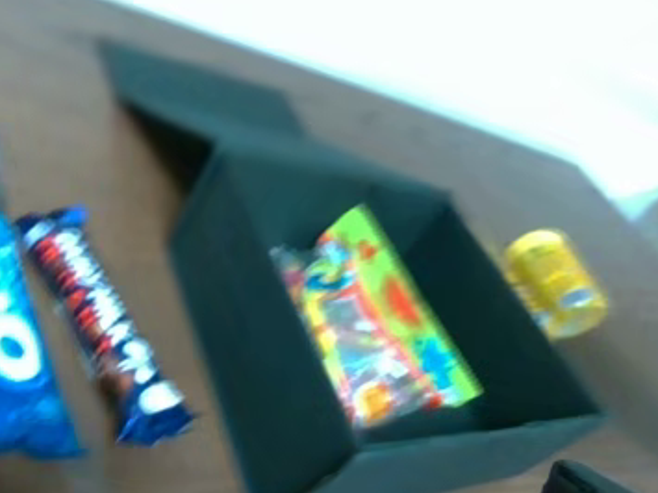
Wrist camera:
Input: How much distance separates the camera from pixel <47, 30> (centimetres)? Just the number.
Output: 46.6
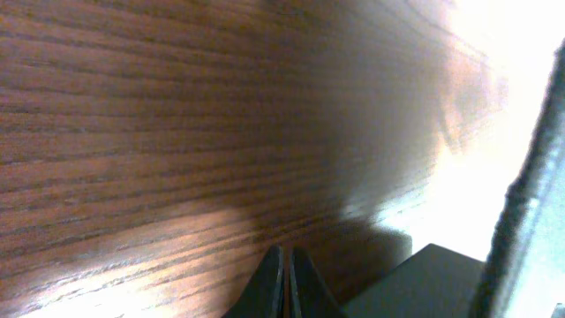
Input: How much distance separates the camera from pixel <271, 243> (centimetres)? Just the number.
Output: 14.0
